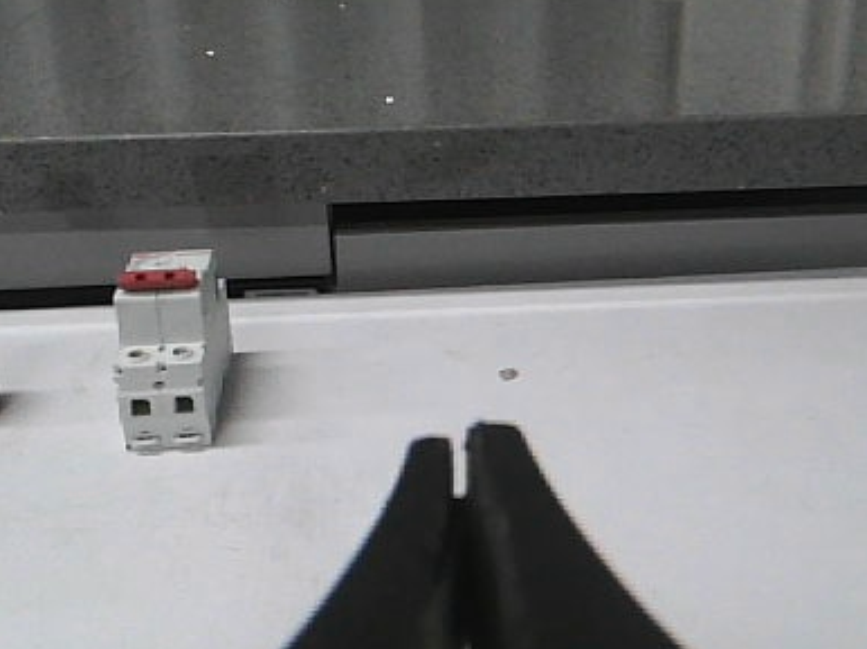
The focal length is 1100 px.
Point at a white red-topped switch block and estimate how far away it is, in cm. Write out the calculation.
Pixel: (174, 317)
Opposite edges: (171, 252), (171, 448)
Span in the image = 448 - 252 = 196 px
True span ~ 8.1 cm
Distance from the camera = focal length * true span / span in the image = 1100 * 8.1 / 196 = 45.5 cm
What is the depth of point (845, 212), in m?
0.60
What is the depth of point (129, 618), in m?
0.37
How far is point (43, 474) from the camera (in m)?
0.45
